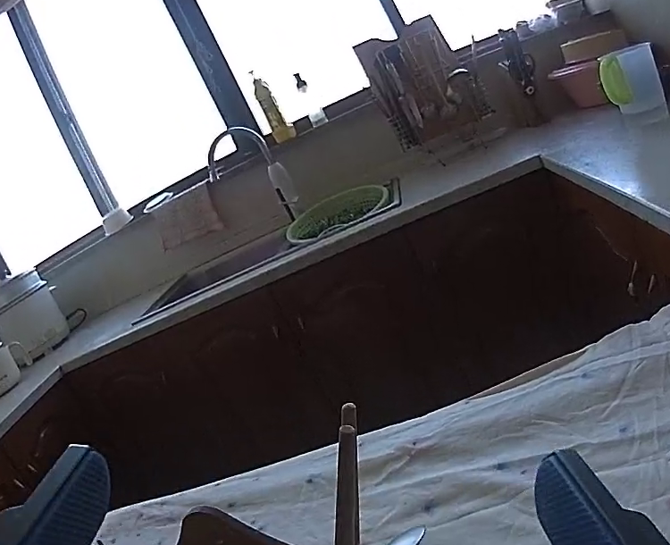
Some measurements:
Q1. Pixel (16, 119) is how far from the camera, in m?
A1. I'd estimate 2.01 m.

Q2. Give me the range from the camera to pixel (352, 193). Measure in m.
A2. Pixel (352, 193) sits about 1.61 m away.

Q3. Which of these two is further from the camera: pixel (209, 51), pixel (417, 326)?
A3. Pixel (209, 51) is further away.

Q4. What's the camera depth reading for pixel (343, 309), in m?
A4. Estimated at 1.33 m.

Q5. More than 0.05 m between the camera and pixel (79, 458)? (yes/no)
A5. yes

